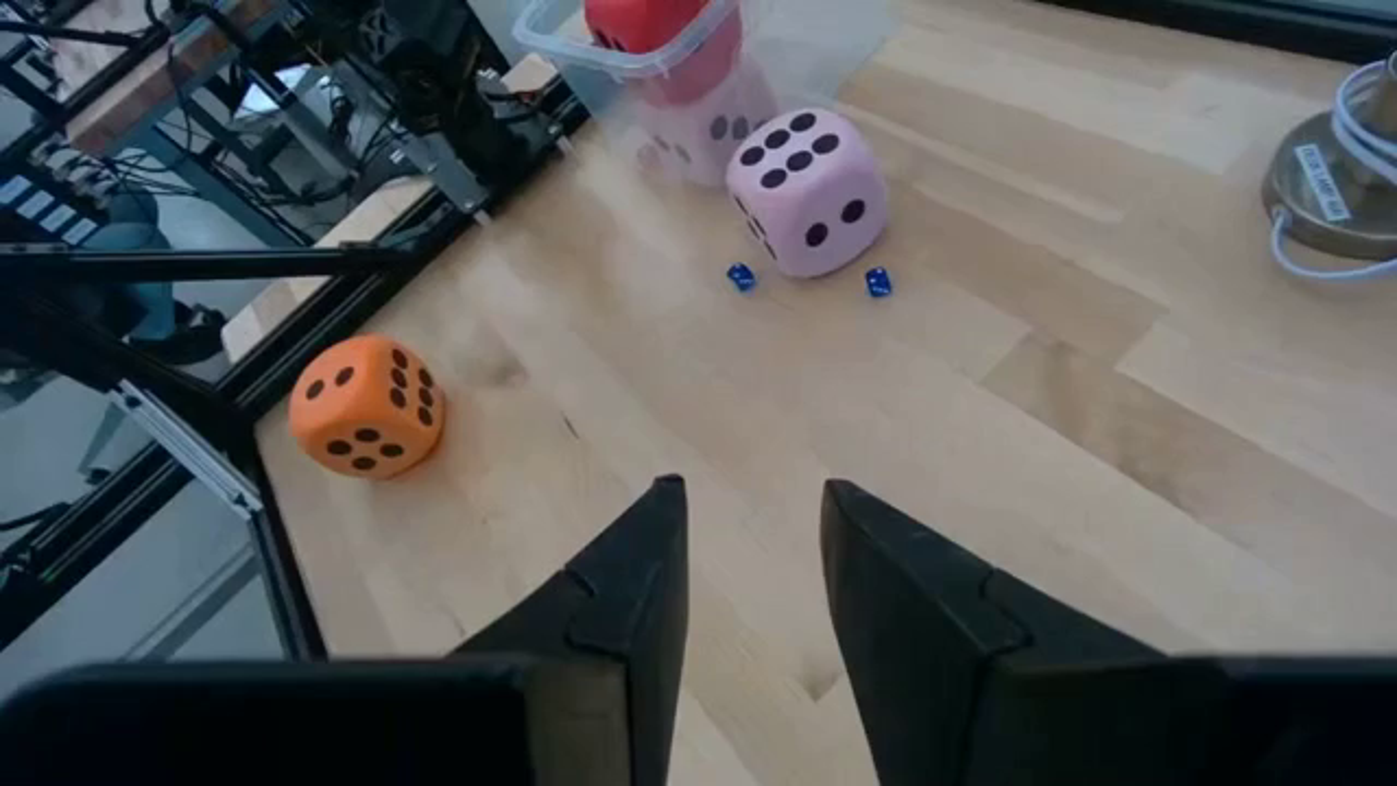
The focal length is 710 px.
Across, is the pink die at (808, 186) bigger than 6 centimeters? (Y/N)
Y
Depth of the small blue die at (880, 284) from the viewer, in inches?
18 inches.
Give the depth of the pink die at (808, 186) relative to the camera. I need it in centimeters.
I'd estimate 43 centimeters.
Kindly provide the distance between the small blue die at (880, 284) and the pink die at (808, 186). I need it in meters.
About 0.08 meters.
